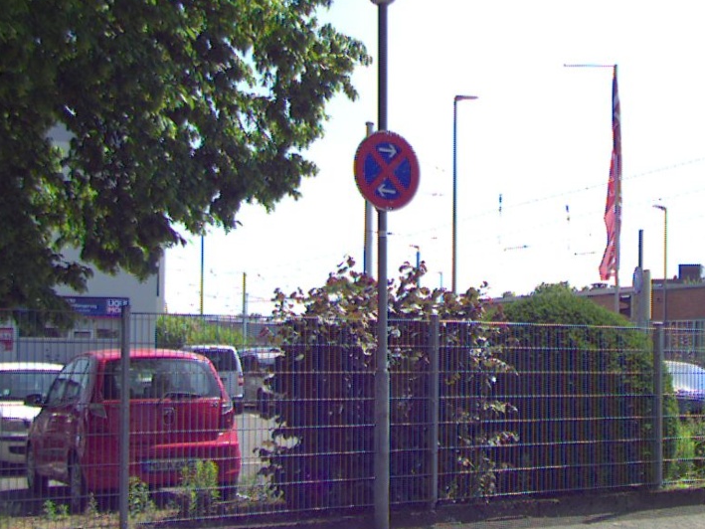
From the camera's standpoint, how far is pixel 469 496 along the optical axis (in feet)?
26.1

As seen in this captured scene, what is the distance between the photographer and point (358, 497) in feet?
25.8

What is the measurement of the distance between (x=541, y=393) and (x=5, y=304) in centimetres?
473

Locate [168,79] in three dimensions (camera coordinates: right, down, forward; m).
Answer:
(-1.35, -1.30, 7.38)

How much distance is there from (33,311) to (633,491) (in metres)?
5.42

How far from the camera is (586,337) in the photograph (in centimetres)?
922

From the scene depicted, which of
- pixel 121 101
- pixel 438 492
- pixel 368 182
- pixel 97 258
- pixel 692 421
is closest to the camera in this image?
pixel 121 101

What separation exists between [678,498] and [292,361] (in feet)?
12.4

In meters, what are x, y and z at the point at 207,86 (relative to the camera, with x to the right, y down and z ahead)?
(-1.17, -1.38, 8.09)

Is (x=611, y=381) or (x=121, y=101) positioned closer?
(x=121, y=101)

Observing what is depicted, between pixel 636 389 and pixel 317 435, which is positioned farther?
pixel 636 389

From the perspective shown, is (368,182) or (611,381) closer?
(368,182)

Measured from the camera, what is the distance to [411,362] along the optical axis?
30.8 ft

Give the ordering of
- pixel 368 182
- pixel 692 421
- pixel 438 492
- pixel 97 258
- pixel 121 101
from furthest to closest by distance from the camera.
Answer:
pixel 692 421, pixel 97 258, pixel 438 492, pixel 368 182, pixel 121 101

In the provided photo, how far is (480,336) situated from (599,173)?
14.9m

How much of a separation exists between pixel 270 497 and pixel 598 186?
15.8m

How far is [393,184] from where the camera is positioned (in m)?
7.65

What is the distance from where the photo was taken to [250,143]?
8.74m

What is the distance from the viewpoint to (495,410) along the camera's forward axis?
9228 mm

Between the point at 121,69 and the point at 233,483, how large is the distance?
167 inches

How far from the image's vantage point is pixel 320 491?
26.7ft

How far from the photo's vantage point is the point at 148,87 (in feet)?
21.0

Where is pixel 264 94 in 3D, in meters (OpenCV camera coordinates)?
(-0.72, -1.34, 8.26)
